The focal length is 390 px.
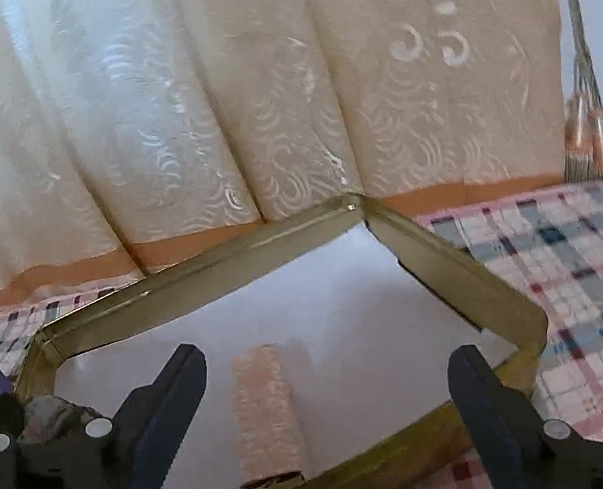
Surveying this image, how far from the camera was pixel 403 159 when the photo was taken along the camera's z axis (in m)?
0.310

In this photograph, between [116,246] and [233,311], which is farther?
[116,246]

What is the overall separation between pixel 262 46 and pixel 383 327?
22.2 centimetres

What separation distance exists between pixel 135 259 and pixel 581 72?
20.53 inches

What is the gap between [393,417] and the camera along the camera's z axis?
0.177 metres

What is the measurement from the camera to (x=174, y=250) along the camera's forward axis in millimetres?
375

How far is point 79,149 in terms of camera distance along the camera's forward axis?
1.053ft

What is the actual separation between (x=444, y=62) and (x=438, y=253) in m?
0.154

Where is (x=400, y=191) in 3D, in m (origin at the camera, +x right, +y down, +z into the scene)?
(0.086, -0.047, 0.327)

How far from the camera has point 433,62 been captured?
0.259 m

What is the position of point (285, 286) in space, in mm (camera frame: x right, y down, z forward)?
(-12, 32, 289)

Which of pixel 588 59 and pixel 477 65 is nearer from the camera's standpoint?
pixel 477 65

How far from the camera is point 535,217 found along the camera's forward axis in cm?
29.0

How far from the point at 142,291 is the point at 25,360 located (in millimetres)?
109

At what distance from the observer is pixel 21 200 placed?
1.114ft

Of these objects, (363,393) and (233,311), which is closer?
(363,393)

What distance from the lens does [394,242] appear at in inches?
10.89
